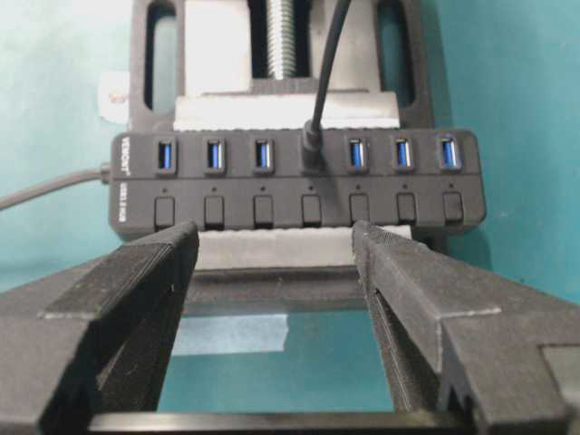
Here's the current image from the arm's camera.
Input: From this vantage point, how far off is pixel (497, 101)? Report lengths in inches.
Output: 13.0in
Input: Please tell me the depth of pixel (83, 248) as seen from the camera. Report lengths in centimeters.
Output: 29.8cm
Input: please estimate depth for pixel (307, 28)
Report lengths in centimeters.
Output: 31.2cm
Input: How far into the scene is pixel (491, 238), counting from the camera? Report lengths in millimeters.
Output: 308mm
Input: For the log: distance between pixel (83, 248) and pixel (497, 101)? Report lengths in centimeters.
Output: 23.8cm
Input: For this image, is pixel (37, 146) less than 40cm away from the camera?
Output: yes
